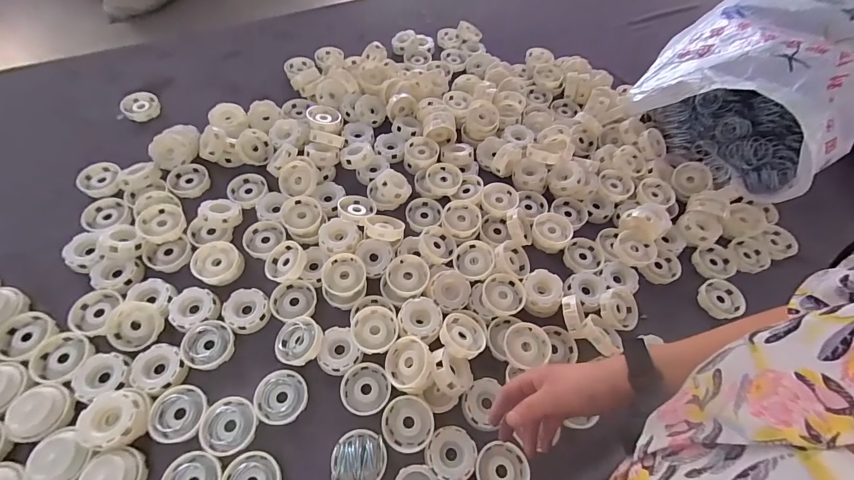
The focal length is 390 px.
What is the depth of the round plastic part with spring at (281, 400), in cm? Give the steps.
Opposite edges: (280, 369), (280, 425)
Actual span ≈ 7.4 cm
Span in pixels = 425 − 369 = 56 px
Distance from the camera = focal length × actual span ÷ span in pixels = 390 × 7.4 ÷ 56 = 51.5 cm
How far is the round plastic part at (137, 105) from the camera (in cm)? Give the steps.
Opposite edges: (119, 106), (161, 107)
Actual span ≈ 8.6 cm
Span in pixels = √((161 − 119)² + (107 − 106)²) = 42 px
Distance from the camera = focal length × actual span ÷ span in pixels = 390 × 8.6 ÷ 42 = 79.9 cm
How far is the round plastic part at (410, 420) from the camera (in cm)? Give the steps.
Opposite edges: (407, 395), (407, 453)
Actual span ≈ 7.7 cm
Span in pixels = 453 − 395 = 58 px
Distance from the camera = focal length × actual span ÷ span in pixels = 390 × 7.7 ÷ 58 = 51.8 cm
